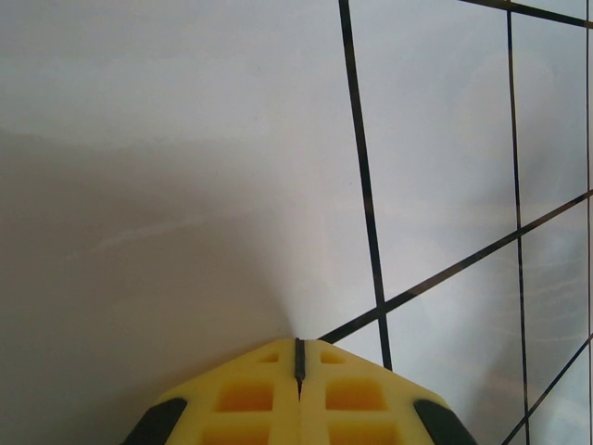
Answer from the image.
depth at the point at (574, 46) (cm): 20
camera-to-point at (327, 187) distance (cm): 10
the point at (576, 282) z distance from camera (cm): 23
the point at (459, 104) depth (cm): 14
